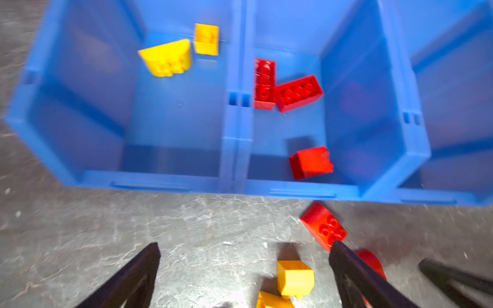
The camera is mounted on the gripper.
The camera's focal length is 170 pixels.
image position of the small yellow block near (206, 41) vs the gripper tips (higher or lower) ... Higher.
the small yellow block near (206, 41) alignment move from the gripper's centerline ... 5 centimetres to the left and 11 centimetres up.
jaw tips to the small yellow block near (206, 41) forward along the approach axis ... 23 centimetres.
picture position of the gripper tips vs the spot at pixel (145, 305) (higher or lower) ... Higher.
